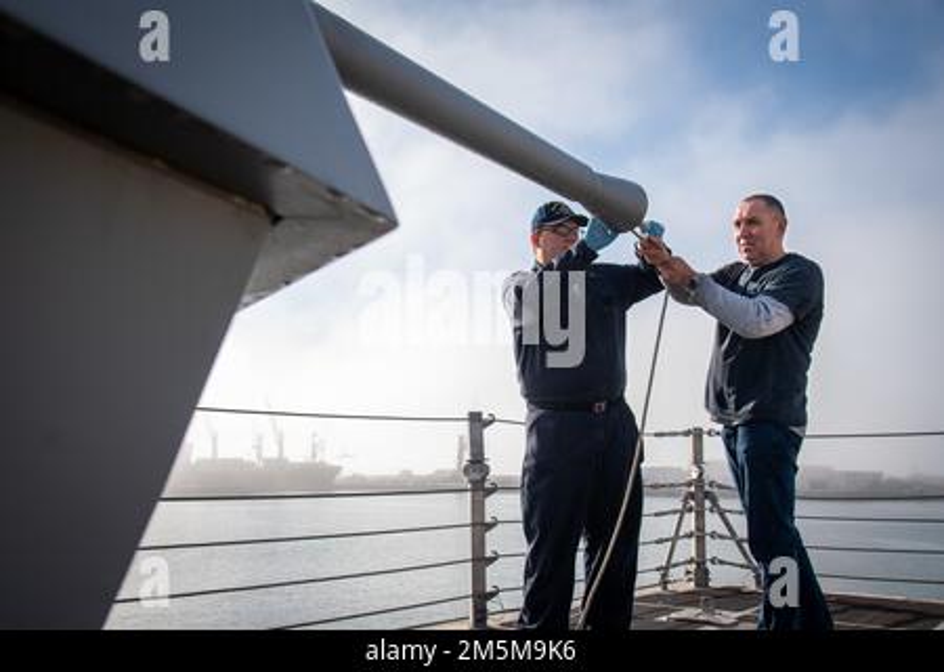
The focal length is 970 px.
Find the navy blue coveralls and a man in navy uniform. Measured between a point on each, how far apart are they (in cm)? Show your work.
Navy blue coveralls: pixel (580, 444), depth ≈ 353.5 cm
Man in navy uniform: pixel (762, 387), depth ≈ 342.3 cm
Offset across the image ≈ 66.6 cm
Depth offset = 353.5 − 342.3 = 11.2 cm
Straight-line distance = √(offset across the image² + depth offset²) = √(66.6² + 11.2²) = 67.5 cm
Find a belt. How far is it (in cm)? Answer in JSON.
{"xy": [575, 406], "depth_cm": 360.1}
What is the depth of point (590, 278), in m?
3.78
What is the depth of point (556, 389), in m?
3.61
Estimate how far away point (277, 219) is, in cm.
195.9
